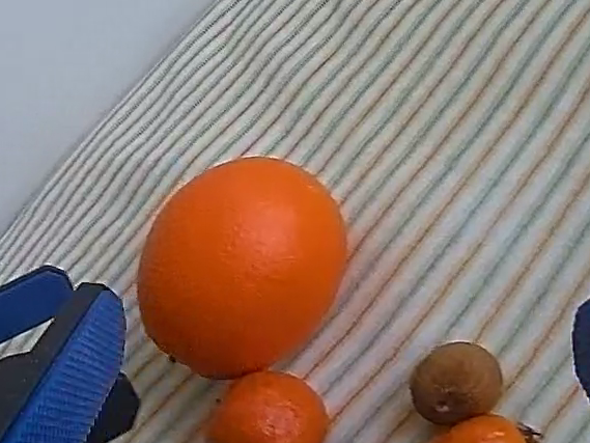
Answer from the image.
How much jaw opening does the orange seen at (243, 253) require? Somewhere near 0.060 metres.
Give me the depth of the orange seen at (243, 253). Somewhere near 0.179 metres.
So how far away from us is the striped cloth seen at (554, 80) in this picture? The camera is 0.224 metres from the striped cloth seen at (554, 80).
